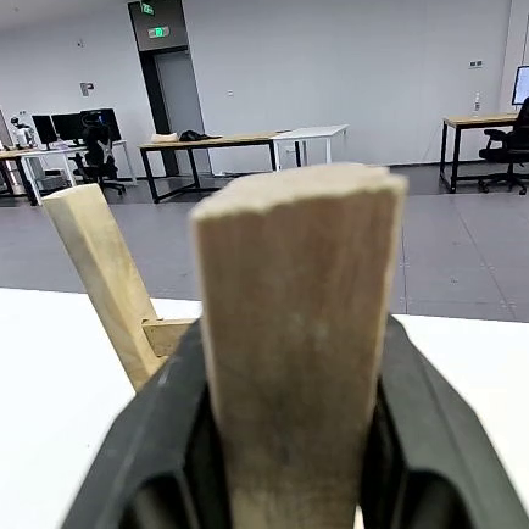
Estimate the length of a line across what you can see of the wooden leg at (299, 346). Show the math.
Actual span ≈ 2.7 cm
Opposite edges: (205, 346), (380, 346)
Span in pixels = 380 - 205 = 175 px
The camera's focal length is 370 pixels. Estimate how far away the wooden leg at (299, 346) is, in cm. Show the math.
Distance from the camera = focal length * actual span / span in pixels = 370 * 2.7 / 175 = 5.7 cm
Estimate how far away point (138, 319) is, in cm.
19.1
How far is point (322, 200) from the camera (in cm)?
5.1
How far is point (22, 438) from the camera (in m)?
0.33
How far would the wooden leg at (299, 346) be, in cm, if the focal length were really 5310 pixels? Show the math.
Distance from the camera = focal length * actual span / span in pixels = 5310 * 2.7 / 175 = 81.9 cm
